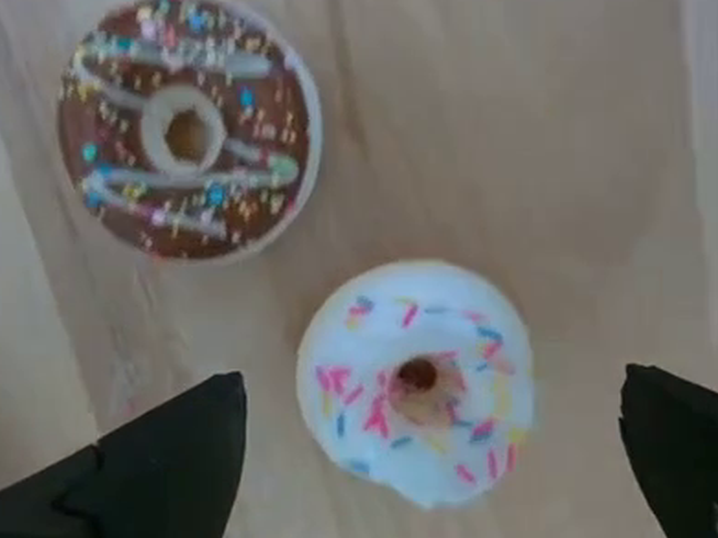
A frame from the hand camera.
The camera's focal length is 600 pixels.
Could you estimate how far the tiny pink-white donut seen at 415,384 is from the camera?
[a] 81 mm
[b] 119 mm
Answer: [b]
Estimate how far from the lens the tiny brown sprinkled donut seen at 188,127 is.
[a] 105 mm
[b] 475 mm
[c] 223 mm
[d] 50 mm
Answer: [a]
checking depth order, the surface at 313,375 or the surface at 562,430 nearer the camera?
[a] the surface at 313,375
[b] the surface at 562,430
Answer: [a]
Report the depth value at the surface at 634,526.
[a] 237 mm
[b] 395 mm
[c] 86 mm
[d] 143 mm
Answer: [d]
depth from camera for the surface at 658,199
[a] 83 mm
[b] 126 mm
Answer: [b]
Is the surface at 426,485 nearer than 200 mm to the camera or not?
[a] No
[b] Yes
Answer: [b]
